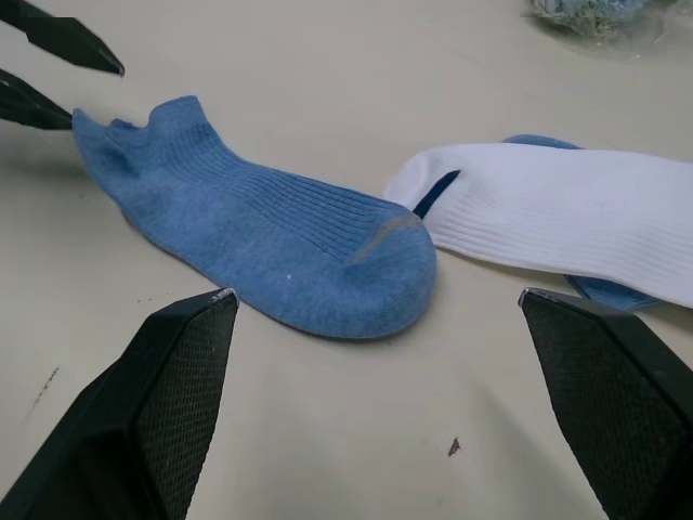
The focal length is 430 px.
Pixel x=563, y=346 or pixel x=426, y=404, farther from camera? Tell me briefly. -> Farther: pixel x=426, y=404
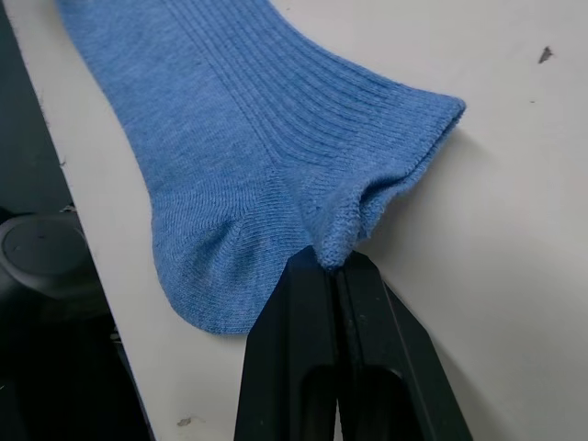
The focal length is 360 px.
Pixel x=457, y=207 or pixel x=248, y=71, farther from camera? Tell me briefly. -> Farther: pixel x=248, y=71
